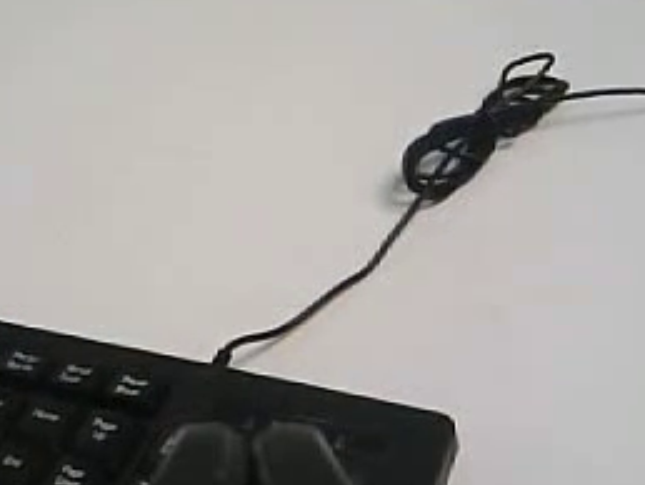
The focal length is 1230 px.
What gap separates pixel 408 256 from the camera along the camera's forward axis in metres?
0.455

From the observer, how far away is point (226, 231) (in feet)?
1.555

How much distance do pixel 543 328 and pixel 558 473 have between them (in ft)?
0.215

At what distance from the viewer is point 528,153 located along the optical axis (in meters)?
0.509

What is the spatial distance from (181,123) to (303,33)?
0.324 ft

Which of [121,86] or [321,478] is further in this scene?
[121,86]

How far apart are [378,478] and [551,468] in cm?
5.9

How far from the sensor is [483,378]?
0.401 metres

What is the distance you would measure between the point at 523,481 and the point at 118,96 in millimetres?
288

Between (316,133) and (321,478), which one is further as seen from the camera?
(316,133)

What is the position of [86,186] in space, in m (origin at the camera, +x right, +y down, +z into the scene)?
(-0.098, -0.023, 0.505)

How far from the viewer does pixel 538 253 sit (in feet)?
1.488

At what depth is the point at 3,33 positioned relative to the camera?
628 millimetres

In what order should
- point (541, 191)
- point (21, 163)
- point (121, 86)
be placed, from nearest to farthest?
point (541, 191), point (21, 163), point (121, 86)

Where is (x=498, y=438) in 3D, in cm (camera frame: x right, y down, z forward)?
(5.3, 5.9, 37.8)

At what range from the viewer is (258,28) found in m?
0.618

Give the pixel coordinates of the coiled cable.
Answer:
(471, 136)

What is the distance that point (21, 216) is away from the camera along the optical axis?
0.488 metres
